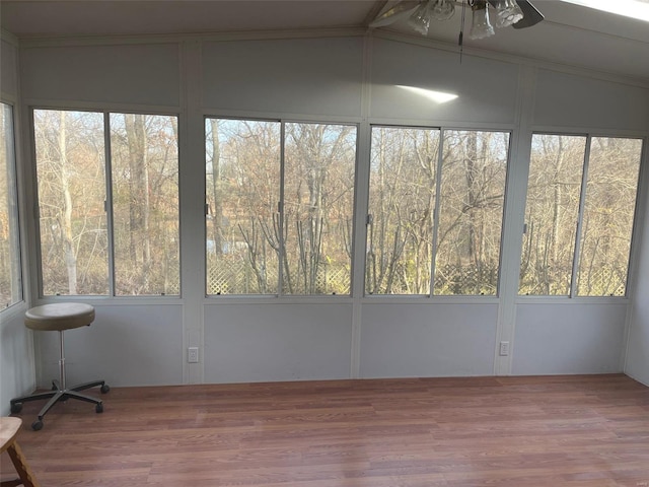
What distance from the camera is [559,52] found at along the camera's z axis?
3.04 meters

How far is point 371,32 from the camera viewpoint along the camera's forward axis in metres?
3.05

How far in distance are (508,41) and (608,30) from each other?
610 mm

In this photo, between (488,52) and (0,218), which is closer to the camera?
(0,218)

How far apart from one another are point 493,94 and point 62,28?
320cm

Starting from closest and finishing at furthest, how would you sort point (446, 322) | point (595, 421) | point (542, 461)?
point (542, 461) < point (595, 421) < point (446, 322)

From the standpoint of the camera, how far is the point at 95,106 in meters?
2.92

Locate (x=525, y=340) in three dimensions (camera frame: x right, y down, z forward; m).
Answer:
(1.79, 0.86, 3.55)

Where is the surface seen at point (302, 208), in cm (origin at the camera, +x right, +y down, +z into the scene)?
(-18, -28, 322)

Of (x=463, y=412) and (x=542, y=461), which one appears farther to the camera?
(x=463, y=412)

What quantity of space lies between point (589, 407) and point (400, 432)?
1564 mm

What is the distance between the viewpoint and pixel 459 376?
3508mm

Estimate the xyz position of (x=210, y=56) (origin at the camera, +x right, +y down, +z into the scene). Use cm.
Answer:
(-85, -139, 297)

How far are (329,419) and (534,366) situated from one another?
6.64ft

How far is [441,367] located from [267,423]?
1.62 meters

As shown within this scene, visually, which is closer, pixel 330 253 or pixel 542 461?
pixel 542 461

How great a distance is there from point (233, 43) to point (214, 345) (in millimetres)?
2347

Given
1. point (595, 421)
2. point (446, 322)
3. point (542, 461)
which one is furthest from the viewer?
point (446, 322)

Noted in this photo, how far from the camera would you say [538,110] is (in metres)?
3.30

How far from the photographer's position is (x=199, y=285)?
10.4ft

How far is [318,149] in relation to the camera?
320 centimetres

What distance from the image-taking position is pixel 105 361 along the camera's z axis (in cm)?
314

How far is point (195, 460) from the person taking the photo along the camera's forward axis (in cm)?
233
